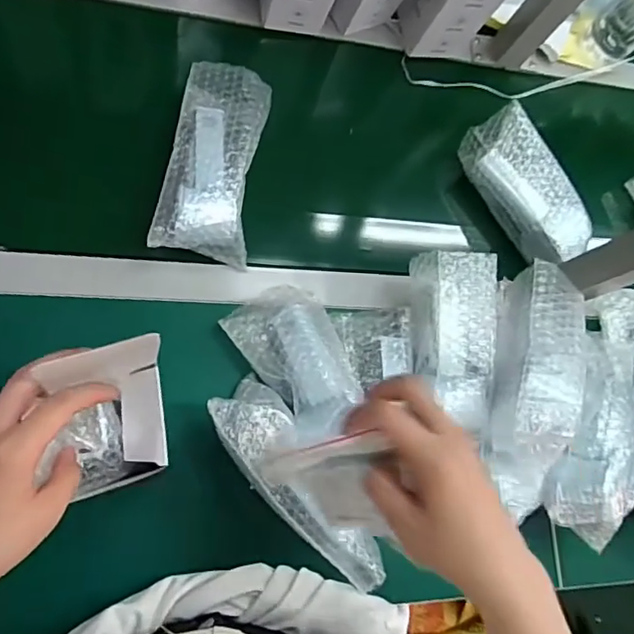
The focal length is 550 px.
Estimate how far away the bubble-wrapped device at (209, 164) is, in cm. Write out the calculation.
Edges: (242, 66), (195, 253)
Actual size ≈ 19.4 cm
Apparent size = √((242 - 195)² + (253 - 66)²) = 193 px
Depth = focal length × actual size / apparent size = 550 × 19.4 / 193 = 55.3 cm
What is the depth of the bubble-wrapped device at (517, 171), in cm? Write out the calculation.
Edges: (483, 123), (572, 257)
Actual size ≈ 19.1 cm
Apparent size = √((572 - 483)² + (257 - 123)²) = 161 px
Depth = focal length × actual size / apparent size = 550 × 19.1 / 161 = 65.2 cm
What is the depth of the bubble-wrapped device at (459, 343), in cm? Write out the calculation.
Edges: (470, 252), (470, 432)
Actual size ≈ 18.2 cm
Apparent size = 432 - 252 = 180 px
Depth = focal length × actual size / apparent size = 550 × 18.2 / 180 = 55.6 cm
